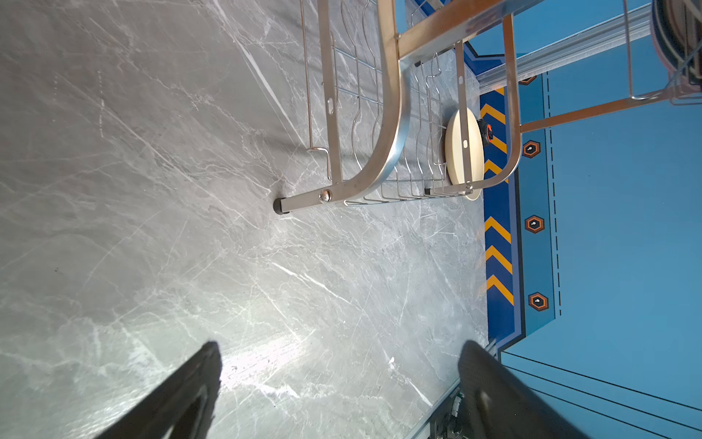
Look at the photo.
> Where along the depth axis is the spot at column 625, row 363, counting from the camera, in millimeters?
563 mm
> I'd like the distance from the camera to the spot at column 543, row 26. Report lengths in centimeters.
58.4 cm
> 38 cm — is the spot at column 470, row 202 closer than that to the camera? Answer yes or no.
No
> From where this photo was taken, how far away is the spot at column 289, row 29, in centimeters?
26.7 cm
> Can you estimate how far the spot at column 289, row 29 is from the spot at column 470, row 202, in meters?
0.553 m
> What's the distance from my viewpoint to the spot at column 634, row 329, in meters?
0.555 m
